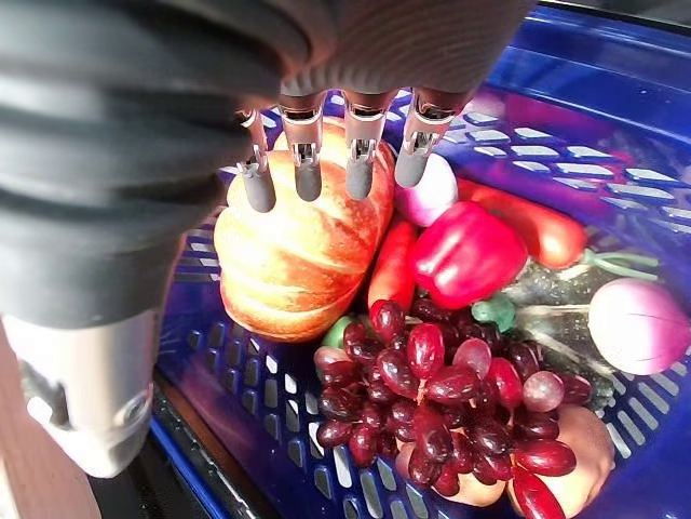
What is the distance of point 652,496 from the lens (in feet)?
0.768

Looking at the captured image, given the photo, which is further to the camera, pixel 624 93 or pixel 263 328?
pixel 263 328

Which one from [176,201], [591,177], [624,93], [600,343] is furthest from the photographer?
[600,343]

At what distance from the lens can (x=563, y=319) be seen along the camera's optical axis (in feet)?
0.989

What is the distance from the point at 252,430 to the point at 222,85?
0.891ft

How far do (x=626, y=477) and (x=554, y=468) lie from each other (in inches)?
3.61

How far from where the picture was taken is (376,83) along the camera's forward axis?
0.256ft

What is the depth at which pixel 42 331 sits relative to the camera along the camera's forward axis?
0.063 metres

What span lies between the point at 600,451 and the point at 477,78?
30.5cm

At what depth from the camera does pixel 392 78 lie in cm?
7.7

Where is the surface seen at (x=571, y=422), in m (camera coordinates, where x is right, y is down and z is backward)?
(0.188, 0.114, -0.263)

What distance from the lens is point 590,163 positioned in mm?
200

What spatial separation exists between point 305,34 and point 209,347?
0.309m

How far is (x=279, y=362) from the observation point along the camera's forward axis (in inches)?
13.08

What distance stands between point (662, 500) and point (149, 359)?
0.337 m

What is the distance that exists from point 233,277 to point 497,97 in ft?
0.709

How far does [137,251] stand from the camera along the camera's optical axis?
60 mm

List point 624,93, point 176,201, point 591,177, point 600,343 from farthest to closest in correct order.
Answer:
point 600,343 → point 591,177 → point 624,93 → point 176,201

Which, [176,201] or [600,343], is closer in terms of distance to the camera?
[176,201]

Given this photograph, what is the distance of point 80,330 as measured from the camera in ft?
0.212

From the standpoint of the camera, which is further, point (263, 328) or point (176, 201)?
point (263, 328)

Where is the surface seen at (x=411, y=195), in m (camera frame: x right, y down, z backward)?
(0.071, -0.069, -0.292)

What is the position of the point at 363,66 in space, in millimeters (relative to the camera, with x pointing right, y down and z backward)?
(7, -44, -71)
